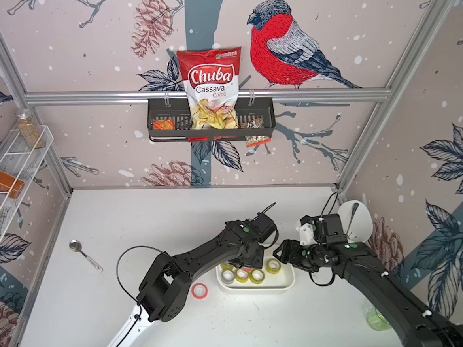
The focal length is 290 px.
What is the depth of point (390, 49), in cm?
85.3
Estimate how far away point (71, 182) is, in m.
1.249
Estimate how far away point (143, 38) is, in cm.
84.5
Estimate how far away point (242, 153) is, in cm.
117.3
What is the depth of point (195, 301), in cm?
91.8
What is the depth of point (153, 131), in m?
0.925
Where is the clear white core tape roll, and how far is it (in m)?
(228, 276), 0.952 m
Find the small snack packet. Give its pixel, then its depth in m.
(250, 141), 0.913 m
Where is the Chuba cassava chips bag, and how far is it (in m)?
(210, 76), 0.820 m
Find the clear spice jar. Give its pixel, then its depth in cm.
(31, 128), 85.8 cm
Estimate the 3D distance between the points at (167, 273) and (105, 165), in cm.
71.6
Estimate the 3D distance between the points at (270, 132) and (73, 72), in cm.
65.3
